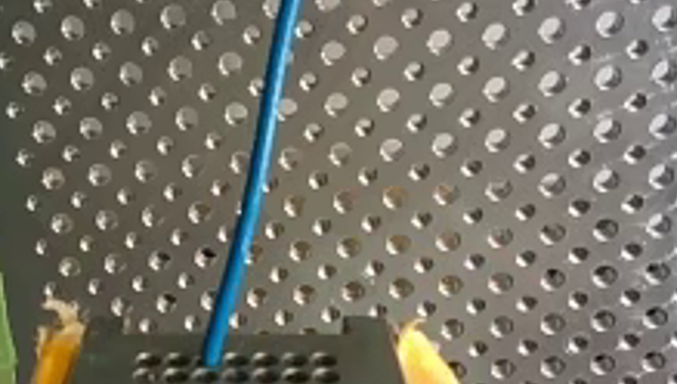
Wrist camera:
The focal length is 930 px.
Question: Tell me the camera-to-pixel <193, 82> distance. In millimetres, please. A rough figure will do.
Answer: Around 365 mm.

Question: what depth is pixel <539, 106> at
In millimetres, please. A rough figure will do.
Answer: Around 369 mm.

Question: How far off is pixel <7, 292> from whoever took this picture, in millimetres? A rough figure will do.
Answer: Around 392 mm.

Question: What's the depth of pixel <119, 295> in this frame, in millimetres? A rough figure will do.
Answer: Around 393 mm.

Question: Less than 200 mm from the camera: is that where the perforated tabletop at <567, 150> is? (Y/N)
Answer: N.

